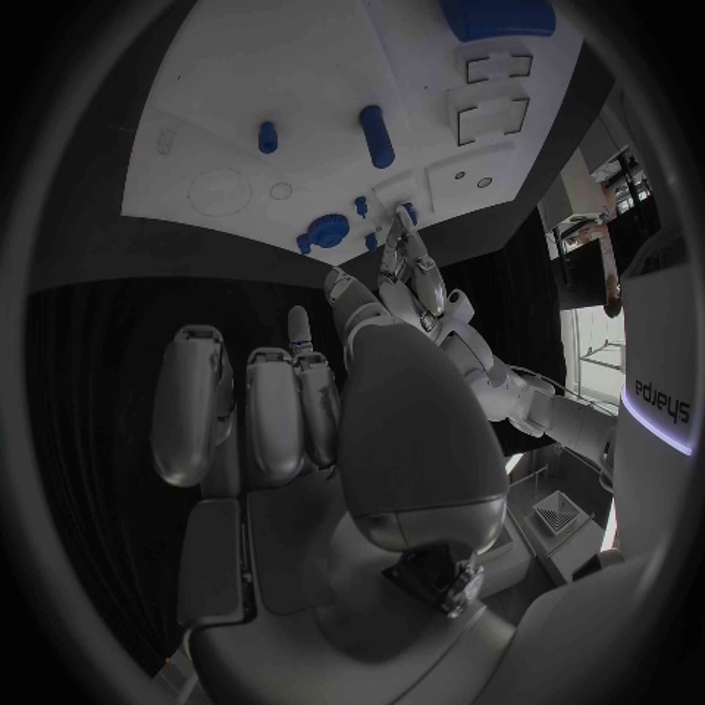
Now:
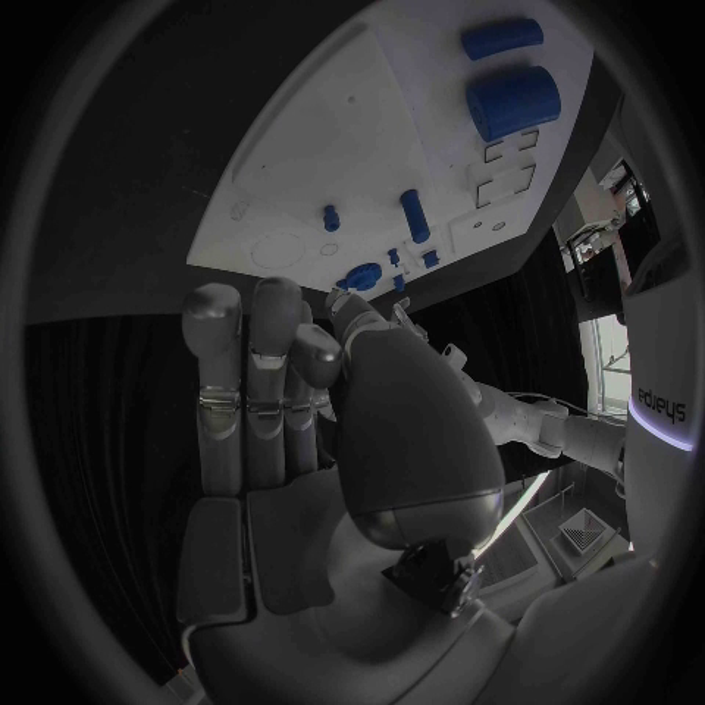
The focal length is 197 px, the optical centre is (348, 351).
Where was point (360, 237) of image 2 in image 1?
[315, 172]
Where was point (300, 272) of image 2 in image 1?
[251, 222]
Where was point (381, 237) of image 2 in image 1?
[340, 174]
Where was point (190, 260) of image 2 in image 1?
[124, 211]
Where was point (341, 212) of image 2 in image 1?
[282, 131]
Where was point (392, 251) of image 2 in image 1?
[360, 200]
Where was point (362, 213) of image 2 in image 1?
[311, 136]
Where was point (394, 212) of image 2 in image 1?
[352, 136]
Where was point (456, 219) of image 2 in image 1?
[434, 164]
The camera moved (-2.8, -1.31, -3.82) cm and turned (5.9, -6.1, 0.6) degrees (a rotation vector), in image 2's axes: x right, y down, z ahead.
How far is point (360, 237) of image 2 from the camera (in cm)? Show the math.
Same point in image 1: (315, 172)
Lens distortion: too large to triangulate
Estimated depth ≈ 20.2 cm
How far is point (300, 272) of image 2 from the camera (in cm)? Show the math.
Same point in image 1: (251, 222)
Lens distortion: too large to triangulate
Estimated depth ≈ 26.0 cm
